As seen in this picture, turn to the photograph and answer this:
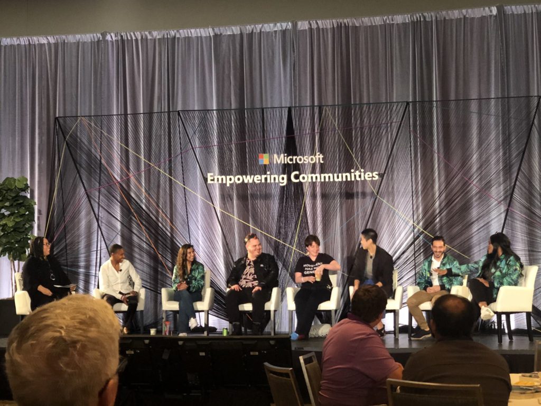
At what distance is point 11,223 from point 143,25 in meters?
3.08

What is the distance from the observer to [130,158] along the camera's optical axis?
7125mm

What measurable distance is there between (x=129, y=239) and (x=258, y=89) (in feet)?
8.22

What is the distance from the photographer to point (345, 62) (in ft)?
25.5

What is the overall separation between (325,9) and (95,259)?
417 centimetres

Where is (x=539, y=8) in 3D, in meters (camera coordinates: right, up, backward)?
(3.22, 2.33, -7.57)

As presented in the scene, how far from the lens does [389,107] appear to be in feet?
22.1

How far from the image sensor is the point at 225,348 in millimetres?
4098

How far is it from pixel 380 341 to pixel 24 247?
234 inches

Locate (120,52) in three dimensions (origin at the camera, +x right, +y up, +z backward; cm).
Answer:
(-196, 196, -823)

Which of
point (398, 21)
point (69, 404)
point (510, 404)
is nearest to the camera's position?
point (69, 404)

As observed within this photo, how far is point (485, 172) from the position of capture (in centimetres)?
667

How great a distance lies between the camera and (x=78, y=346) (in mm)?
875

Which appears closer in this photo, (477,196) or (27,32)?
(477,196)

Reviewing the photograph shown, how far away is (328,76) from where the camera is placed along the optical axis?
306 inches

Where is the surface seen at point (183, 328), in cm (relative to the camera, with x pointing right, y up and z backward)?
(-91, -130, -655)

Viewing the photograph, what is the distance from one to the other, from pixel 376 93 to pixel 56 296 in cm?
438

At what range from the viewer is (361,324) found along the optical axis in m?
2.71

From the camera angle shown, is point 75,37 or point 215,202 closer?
point 215,202

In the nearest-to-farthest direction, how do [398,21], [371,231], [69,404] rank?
[69,404]
[371,231]
[398,21]

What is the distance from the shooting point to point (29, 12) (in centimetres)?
858

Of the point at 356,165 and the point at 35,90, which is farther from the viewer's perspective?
the point at 35,90

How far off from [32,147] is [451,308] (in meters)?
7.29
